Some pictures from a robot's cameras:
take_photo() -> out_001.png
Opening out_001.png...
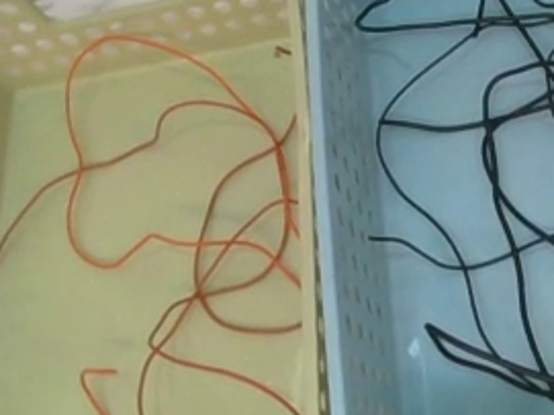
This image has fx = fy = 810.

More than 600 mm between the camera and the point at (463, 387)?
No
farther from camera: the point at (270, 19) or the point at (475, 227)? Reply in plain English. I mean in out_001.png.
Farther: the point at (270, 19)
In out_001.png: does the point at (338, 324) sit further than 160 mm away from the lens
Yes
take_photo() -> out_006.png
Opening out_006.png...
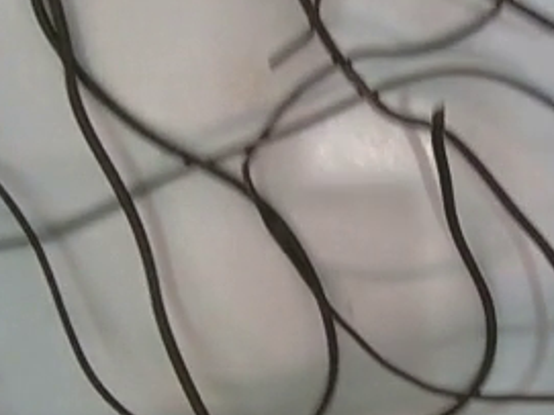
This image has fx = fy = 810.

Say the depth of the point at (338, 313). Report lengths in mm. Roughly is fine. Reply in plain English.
210 mm from the camera.
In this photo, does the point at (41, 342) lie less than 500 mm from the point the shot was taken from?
Yes
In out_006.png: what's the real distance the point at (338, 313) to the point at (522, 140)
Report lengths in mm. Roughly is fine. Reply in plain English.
The distance is about 65 mm.
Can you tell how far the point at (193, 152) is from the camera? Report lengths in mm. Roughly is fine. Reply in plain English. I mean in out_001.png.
The camera is 441 mm from the point at (193, 152).
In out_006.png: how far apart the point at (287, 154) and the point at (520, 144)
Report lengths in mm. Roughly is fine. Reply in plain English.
Around 60 mm.
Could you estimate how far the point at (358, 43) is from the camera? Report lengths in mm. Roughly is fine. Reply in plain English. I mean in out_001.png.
Estimated at 411 mm.
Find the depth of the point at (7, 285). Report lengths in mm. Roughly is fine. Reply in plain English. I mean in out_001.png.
Somewhere near 451 mm.
